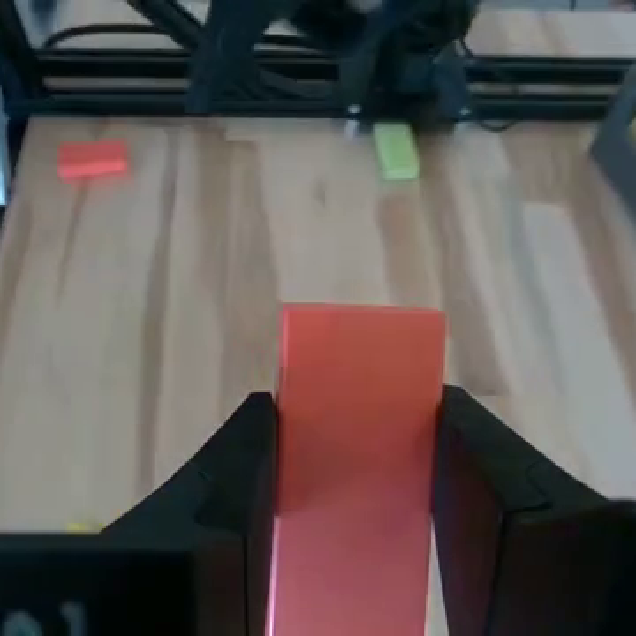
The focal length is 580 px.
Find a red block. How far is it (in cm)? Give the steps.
Pixel: (89, 159)
Edges: (60, 162), (128, 157)
Span in the image = √((128 − 60)² + (162 − 157)²) = 68 px
Actual span ≈ 6.1 cm
Distance = focal length × actual span ÷ span in the image = 580 × 6.1 ÷ 68 = 52.0 cm
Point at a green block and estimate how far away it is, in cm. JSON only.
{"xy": [396, 147], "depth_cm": 53.4}
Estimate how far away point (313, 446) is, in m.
0.10
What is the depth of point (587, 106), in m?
0.57
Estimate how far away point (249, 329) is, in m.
0.45
